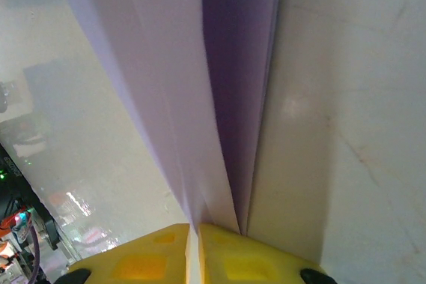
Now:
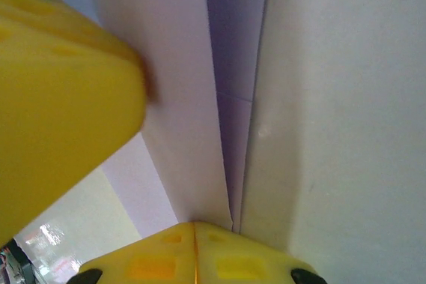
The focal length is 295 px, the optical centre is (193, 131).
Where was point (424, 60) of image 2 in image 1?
out of view
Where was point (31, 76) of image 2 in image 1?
out of view
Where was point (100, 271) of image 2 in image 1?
on the gripper
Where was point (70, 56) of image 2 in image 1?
out of view
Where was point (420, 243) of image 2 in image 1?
out of view
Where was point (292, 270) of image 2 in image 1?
on the gripper
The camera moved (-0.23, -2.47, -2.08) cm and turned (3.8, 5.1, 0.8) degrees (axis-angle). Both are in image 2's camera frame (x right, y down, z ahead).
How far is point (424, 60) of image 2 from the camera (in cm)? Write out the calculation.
Match in image 1: out of view, so can't triangulate
Depth ≈ 4.2 cm
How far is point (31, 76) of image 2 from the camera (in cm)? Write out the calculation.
Match in image 1: out of view, so can't triangulate
Depth ≈ 4.4 cm
